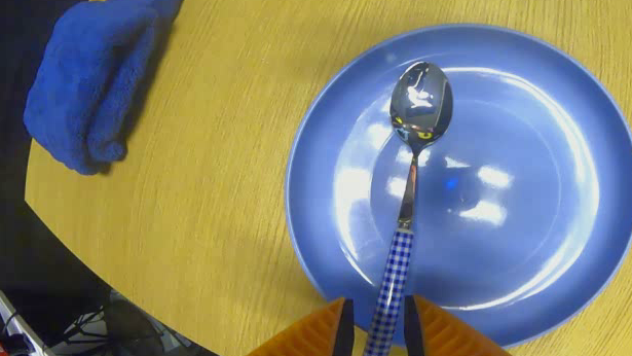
- From the camera, how far is the spot at pixel (x=496, y=1)?
A: 37 centimeters B: 157 centimeters C: 77 centimeters D: 18 centimeters
- D
- Which is at less depth: the spot at pixel (x=148, y=68) or the plate seen at (x=541, y=219)?
A: the spot at pixel (x=148, y=68) B: the plate seen at (x=541, y=219)
- B
- Need depth of the spot at pixel (x=341, y=155) from the camera.
A: 43 centimeters B: 20 centimeters
- B
- For this image, determine the depth of the spoon seen at (x=408, y=199).
A: 9 centimeters B: 5 centimeters C: 18 centimeters
- C
- Quick one: depth of the spot at pixel (x=573, y=90)?
A: 31 centimeters B: 15 centimeters
- B
- What's the range from the camera to the spot at pixel (x=363, y=28)?
A: 21 centimeters B: 12 centimeters
- A
